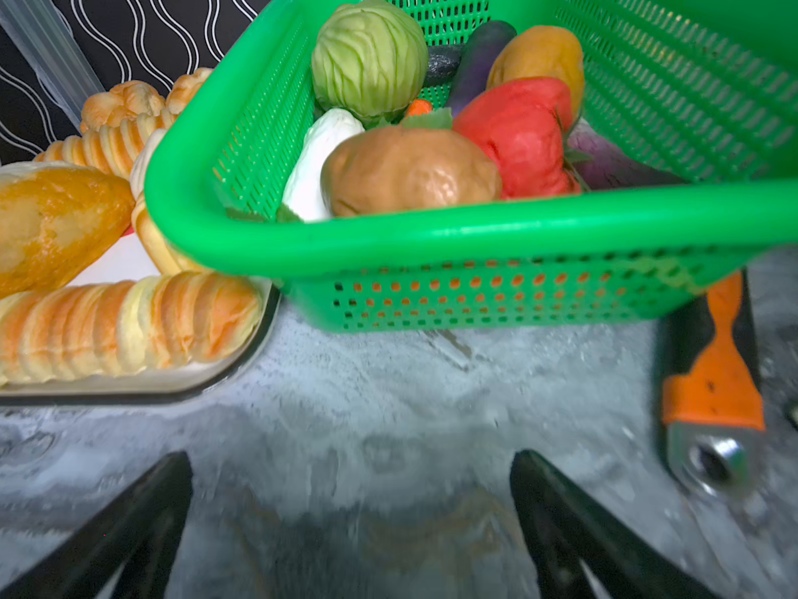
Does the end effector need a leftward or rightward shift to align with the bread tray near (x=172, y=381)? left
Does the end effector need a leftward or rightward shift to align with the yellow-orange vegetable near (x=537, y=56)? right
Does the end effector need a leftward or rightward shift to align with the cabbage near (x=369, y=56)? right
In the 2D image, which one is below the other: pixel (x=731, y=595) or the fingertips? pixel (x=731, y=595)
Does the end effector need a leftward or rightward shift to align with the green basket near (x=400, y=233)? right
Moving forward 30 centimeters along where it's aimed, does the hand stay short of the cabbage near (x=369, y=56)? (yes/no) no
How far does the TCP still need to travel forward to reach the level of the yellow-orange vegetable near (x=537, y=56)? 174 millimeters
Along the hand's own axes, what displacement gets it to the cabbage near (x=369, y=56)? 16 millimeters right, then 115 millimeters up, then 226 millimeters forward
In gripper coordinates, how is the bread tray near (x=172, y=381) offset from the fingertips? 87 millimeters left, then 28 millimeters down, then 67 millimeters forward
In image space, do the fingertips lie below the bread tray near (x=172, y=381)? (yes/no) yes
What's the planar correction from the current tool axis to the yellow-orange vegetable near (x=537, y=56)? 115 millimeters right, then 110 millimeters up
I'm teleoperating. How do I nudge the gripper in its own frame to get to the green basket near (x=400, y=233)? 13 millimeters right, then 59 millimeters up, then 20 millimeters forward
